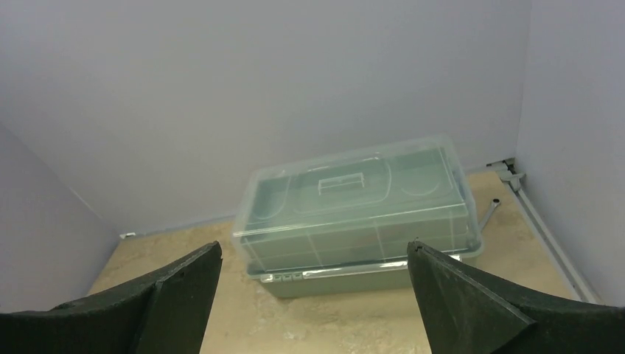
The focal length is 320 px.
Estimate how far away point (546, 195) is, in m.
0.649
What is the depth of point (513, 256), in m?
0.595
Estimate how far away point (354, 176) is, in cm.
56.7
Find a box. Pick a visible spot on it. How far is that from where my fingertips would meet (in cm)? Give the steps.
Where the fingertips would meet: pixel (314, 238), depth: about 14.8 cm
Box: pixel (337, 209), depth: about 52.1 cm
Forward = object depth - fingertip depth = 52.1 - 14.8 = 37.3 cm
Right of the fingertips: about 3.2 cm
Down from the fingertips: about 2.0 cm
Total distance = sqrt(forward^2 + right^2 + down^2) = sqrt(37.3^2 + 3.2^2 + 2.0^2) = 37.5 cm
